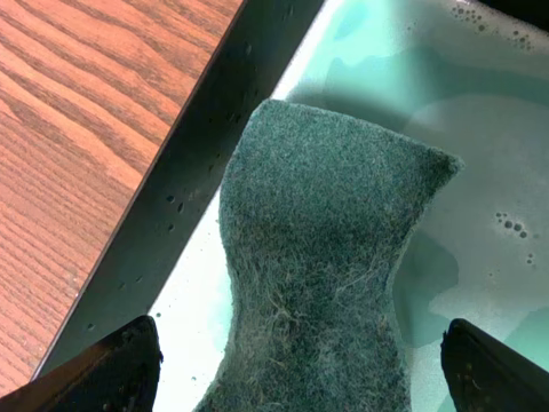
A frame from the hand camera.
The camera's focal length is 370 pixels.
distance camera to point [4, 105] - 6.4 in
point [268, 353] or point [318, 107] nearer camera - point [268, 353]
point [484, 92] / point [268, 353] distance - 4.5 in
